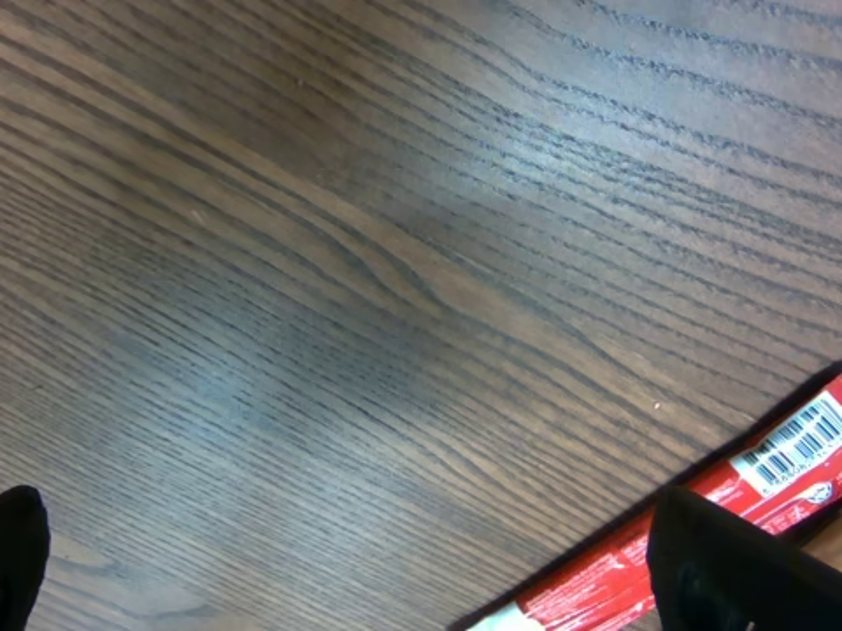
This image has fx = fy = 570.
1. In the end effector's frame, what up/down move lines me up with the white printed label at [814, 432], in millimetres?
30 mm down
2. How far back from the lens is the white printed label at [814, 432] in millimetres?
164 mm
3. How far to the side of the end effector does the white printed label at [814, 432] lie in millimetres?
139 mm right
